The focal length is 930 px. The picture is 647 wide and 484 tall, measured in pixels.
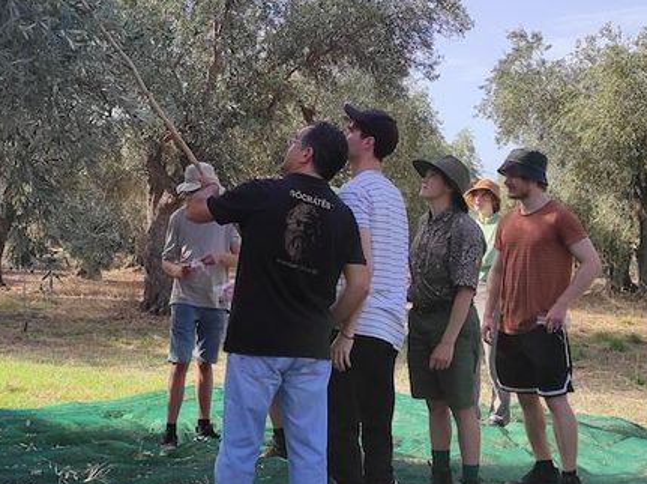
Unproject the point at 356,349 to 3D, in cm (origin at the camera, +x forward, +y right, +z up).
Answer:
(427, 15, -49)

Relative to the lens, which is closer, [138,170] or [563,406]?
[563,406]

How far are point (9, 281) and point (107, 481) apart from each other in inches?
825

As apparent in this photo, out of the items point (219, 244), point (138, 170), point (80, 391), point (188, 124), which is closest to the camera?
point (219, 244)

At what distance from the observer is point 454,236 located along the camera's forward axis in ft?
15.7

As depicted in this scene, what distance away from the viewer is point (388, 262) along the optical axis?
4302 mm

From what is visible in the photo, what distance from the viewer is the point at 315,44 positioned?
15.4 m

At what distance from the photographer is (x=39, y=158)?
4797 millimetres

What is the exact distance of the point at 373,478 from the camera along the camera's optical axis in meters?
4.32

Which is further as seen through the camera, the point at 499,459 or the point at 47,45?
the point at 499,459

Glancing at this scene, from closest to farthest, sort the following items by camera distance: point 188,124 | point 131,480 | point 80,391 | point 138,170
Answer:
point 131,480, point 80,391, point 188,124, point 138,170

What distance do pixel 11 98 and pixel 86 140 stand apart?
47 centimetres

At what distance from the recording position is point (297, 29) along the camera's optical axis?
49.9 ft

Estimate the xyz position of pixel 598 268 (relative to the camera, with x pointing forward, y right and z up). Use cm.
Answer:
(515, 146, -14)

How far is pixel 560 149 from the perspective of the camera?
937 inches

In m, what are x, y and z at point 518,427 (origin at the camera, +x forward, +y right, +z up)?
(7.07, 1.44, -1.38)

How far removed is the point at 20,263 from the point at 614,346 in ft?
38.3

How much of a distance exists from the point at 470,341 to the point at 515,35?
912 inches

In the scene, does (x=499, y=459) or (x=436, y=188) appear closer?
(x=436, y=188)

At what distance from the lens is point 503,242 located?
537cm

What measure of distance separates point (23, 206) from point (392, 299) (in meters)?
2.03

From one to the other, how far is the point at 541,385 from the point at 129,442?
273 cm

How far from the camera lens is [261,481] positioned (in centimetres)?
512
